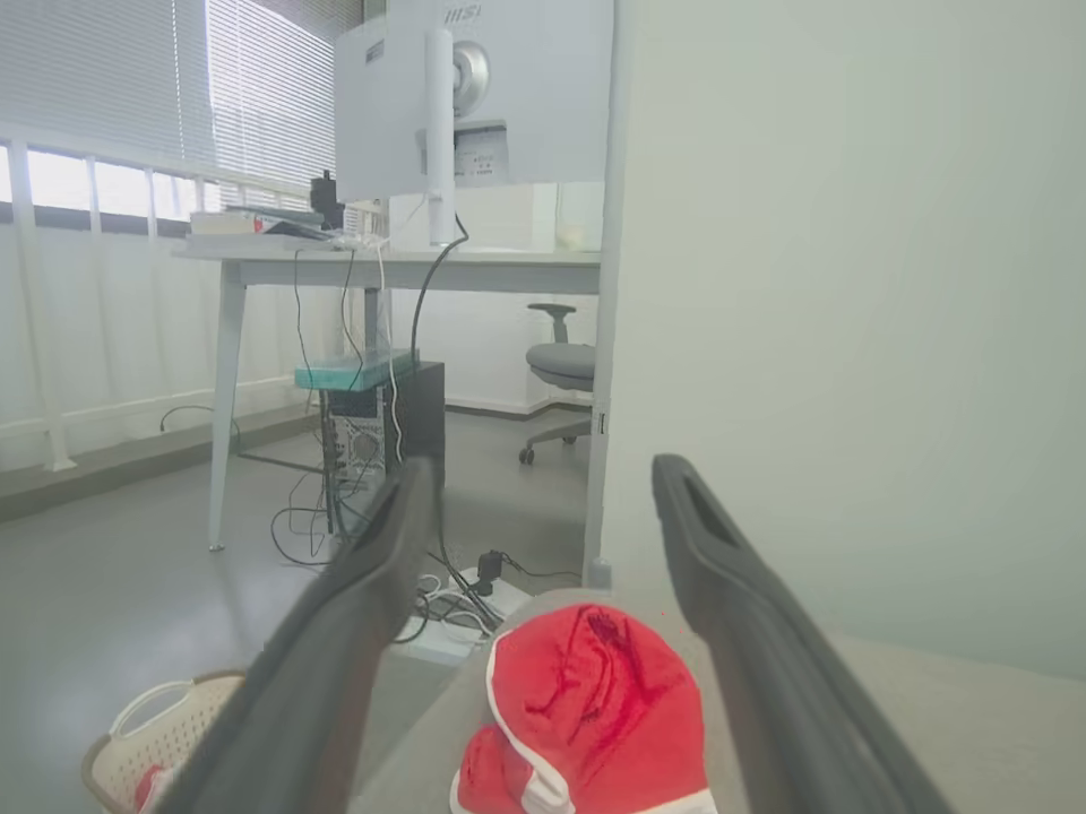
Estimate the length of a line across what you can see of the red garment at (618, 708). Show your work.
Actual span ≈ 14.7 cm
Endpoints: (491, 708), (700, 708)
Span in the image = 700 − 491 = 209 px
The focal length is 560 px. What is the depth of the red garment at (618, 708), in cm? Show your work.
Depth = focal length × actual span / span in the image = 560 × 14.7 / 209 = 39.4 cm
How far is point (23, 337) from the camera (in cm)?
179.1
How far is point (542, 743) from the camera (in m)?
0.345
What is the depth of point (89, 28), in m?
1.768
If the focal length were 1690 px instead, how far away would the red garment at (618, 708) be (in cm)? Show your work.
Depth = focal length × actual span / span in the image = 1690 × 14.7 / 209 = 118.9 cm
